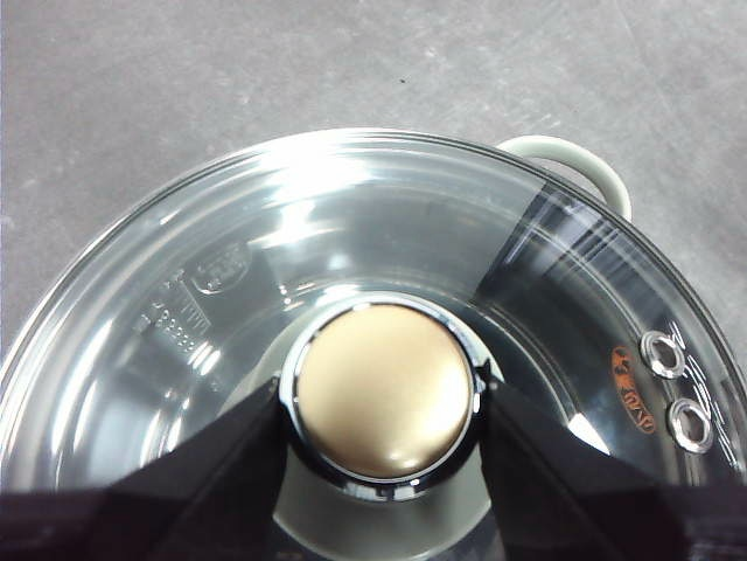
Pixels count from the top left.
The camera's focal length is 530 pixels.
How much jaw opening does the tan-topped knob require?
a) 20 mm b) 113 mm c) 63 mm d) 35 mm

d)

